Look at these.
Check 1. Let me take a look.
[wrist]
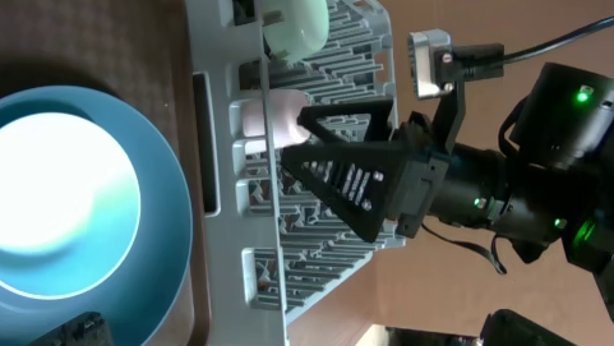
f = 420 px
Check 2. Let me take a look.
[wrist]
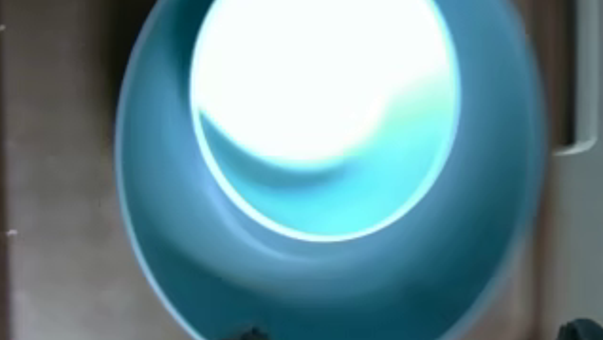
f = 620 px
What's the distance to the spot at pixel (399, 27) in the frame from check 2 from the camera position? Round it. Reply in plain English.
Depth: 28 centimetres.
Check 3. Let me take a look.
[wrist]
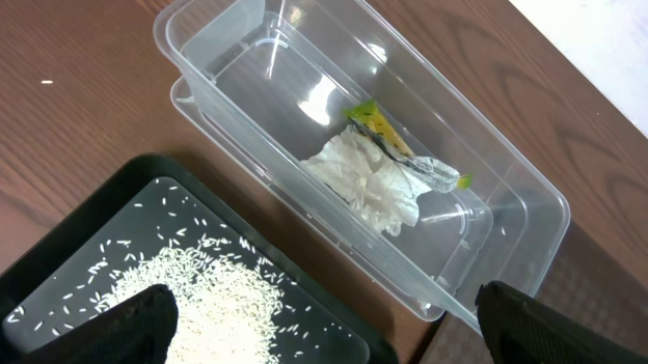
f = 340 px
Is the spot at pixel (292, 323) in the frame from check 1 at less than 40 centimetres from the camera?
no
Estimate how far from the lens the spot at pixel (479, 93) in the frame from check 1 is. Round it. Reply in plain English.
It's roughly 88 centimetres from the lens.
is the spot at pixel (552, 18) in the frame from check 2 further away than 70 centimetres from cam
no
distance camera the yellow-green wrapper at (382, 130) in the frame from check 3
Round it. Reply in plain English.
It's 32 centimetres away.
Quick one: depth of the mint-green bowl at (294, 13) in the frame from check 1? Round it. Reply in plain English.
48 centimetres from the camera.
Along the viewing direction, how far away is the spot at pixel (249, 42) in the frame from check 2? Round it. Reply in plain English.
Looks like 28 centimetres.
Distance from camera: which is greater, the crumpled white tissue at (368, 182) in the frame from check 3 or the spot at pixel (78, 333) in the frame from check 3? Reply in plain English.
I think the crumpled white tissue at (368, 182) in the frame from check 3.
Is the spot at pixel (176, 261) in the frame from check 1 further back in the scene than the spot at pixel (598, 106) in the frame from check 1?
yes
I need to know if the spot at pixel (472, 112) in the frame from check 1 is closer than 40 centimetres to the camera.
no
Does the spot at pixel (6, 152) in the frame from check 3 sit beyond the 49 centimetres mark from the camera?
no
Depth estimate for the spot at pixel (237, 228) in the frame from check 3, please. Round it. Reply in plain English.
Its depth is about 30 centimetres.
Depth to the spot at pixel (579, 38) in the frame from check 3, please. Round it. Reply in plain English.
Looks like 42 centimetres.
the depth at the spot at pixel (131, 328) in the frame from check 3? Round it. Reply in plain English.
About 7 centimetres from the camera.
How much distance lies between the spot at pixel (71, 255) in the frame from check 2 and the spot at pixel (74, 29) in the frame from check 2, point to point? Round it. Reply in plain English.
The distance is about 9 centimetres.
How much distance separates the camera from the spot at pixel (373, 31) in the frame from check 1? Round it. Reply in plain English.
About 82 centimetres from the camera.
